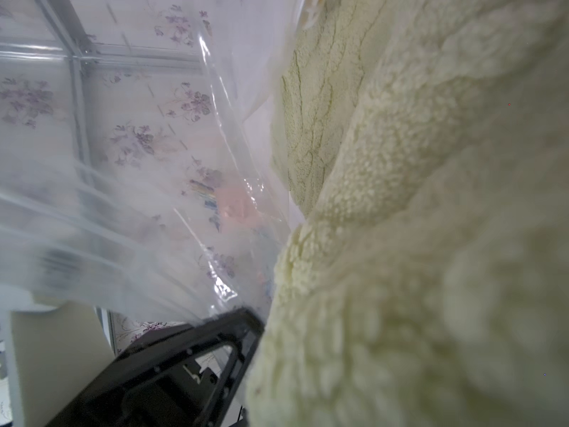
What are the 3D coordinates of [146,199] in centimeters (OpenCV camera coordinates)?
(-35.8, -3.3, 62.3)

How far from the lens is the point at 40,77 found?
0.580 meters

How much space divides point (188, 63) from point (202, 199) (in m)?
0.372

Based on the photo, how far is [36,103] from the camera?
57.1 centimetres

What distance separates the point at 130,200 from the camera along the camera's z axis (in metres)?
0.610

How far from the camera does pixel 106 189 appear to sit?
1.941 feet

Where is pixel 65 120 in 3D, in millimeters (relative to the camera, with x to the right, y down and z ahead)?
(-535, -213, 587)

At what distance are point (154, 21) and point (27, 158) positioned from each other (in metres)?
0.418

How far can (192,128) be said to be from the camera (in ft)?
2.273

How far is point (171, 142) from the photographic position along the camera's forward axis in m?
0.667

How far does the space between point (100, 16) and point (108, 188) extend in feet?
1.189

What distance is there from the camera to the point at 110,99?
0.625 meters

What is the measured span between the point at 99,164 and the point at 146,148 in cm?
11.2

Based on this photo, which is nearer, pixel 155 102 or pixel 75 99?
pixel 75 99

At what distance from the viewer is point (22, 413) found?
94 millimetres

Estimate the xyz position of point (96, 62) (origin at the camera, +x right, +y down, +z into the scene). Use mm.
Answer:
(-480, -359, 610)

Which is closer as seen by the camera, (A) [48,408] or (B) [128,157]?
(A) [48,408]

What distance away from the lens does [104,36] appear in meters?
0.585

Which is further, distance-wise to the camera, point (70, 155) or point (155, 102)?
point (155, 102)

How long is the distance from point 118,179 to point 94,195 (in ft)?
0.226

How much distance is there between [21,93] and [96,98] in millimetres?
145
